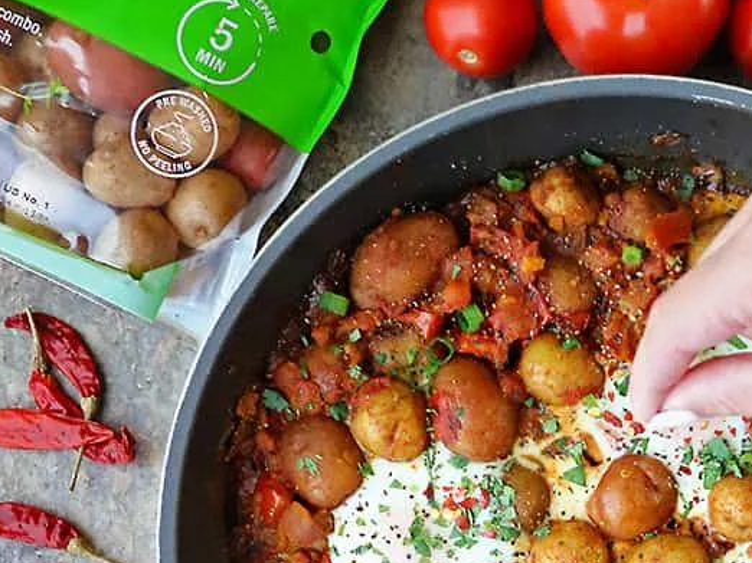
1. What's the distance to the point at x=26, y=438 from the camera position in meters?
0.703 metres.
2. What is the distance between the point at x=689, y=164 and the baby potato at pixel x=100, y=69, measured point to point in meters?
0.195 metres.
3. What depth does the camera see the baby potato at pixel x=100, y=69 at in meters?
0.660 metres.
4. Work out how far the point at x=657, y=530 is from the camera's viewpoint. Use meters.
0.674 metres.
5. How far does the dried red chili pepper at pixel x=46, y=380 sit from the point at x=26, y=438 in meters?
0.022 metres.
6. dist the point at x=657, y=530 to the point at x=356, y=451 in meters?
0.104 metres.
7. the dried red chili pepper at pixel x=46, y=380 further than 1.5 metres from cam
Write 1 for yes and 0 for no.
0
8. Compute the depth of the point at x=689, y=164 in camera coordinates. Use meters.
0.665 metres.
